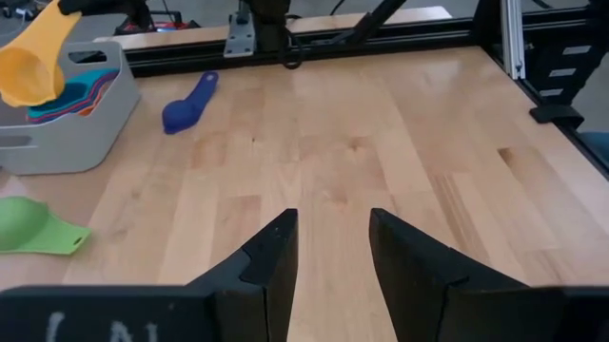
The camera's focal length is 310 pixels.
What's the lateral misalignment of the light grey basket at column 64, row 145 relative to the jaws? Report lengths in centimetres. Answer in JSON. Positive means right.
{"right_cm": -29.2}
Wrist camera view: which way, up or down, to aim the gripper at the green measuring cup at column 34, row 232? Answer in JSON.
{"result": "down"}
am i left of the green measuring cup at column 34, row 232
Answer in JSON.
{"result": false}
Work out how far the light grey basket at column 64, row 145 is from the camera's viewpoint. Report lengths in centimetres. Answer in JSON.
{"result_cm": 35.3}
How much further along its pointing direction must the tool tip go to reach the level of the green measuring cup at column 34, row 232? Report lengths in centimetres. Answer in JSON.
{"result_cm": 18.2}
